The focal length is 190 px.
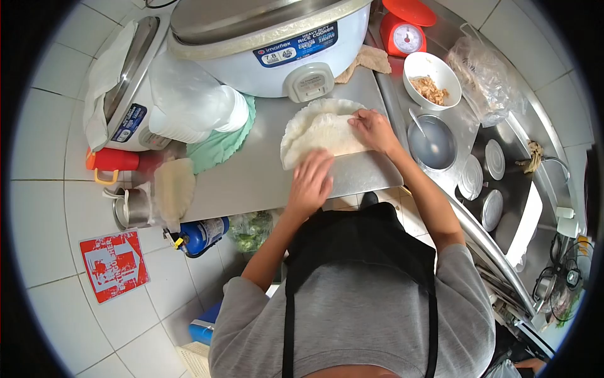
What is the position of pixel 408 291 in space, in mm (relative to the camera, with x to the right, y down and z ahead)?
(131, 124, 197)

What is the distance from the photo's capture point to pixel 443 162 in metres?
0.426

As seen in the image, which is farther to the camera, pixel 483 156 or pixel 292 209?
pixel 483 156

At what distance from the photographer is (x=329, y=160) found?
37.8cm

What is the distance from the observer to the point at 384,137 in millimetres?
337

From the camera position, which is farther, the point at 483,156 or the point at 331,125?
the point at 483,156

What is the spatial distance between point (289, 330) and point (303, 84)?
1.272 ft

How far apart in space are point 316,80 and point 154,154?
70.6cm

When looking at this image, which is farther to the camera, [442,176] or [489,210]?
[489,210]

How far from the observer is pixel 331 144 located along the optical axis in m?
0.407

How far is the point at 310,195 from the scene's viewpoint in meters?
0.370

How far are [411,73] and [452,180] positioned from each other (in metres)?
0.349

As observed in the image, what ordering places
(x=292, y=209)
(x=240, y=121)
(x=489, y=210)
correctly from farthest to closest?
1. (x=489, y=210)
2. (x=240, y=121)
3. (x=292, y=209)

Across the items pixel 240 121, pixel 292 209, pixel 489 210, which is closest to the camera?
pixel 292 209

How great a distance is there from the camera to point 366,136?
1.182 ft

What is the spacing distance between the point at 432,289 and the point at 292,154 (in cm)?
37.2

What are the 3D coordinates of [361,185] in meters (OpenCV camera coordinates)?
(0.130, -0.019, 0.432)

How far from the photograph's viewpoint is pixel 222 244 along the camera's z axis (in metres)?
1.168

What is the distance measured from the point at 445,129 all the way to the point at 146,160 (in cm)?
104.4

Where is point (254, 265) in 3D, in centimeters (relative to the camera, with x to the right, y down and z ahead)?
(-10.3, 14.6, 36.4)

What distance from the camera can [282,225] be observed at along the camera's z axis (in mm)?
376

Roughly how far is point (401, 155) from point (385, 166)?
9.4cm

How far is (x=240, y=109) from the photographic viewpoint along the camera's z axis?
40.1cm
